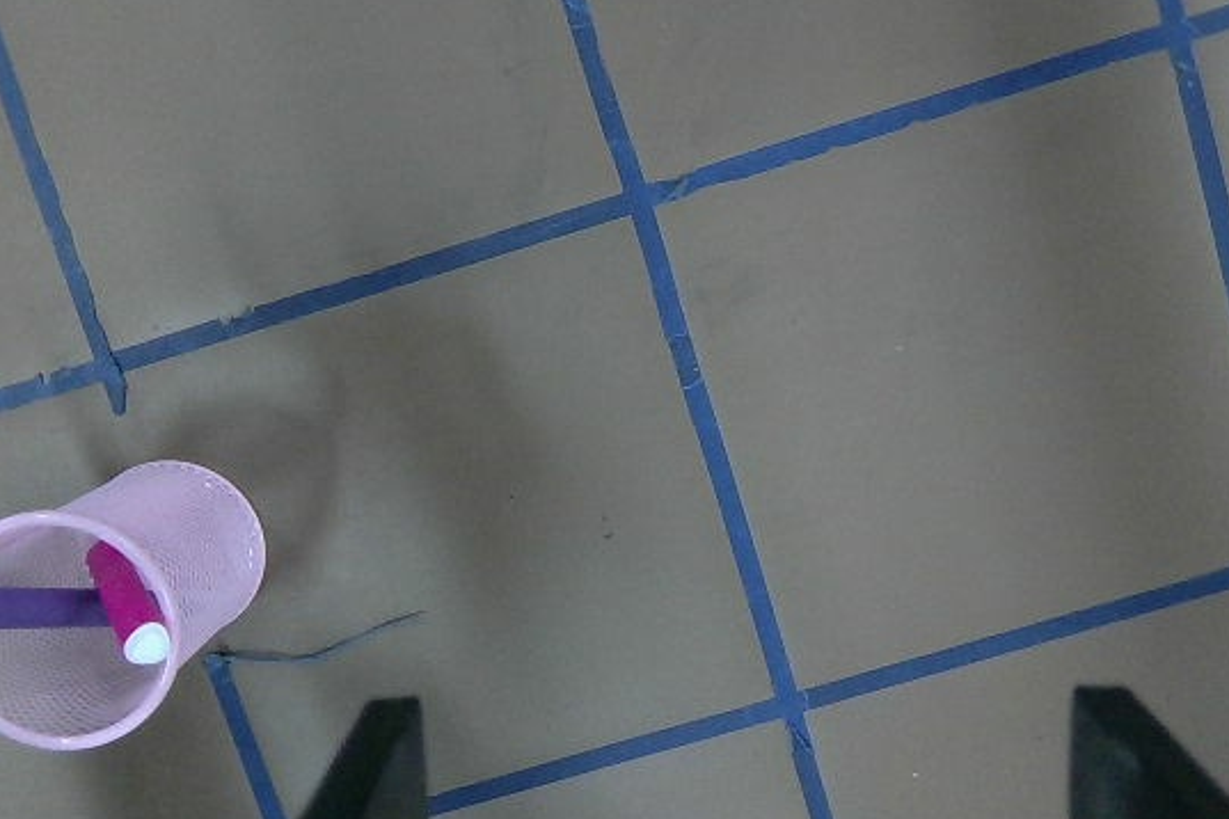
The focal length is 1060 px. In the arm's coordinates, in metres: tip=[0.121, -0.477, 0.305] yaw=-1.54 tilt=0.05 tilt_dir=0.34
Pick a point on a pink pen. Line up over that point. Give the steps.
Pink pen: pixel (136, 618)
Going straight down, the gripper lands at: (702, 421)
Offset right in the image ≈ -0.213 m
Offset up in the image ≈ -0.057 m
Image right, in the arm's axes = (cos(yaw), sin(yaw)) = (cos(-1.54), sin(-1.54)) = (0.031, -1.000)
Image up, in the arm's axes = (-sin(yaw), cos(yaw)) = (1.000, 0.031)
Move = offset right · image right + offset up · image up = -0.213 · (0.031, -1.000) + (-0.057) · (1.000, 0.031) = (-0.064, 0.211) m
Goal = tip + move = (0.121, -0.477) + (-0.064, 0.211) = (0.057, -0.266) m
Distance to move = √((-0.064)² + 0.211²) = 0.220 m
Already lined up (within 0.02 m)? 0.220 ≥ 0.02, so no
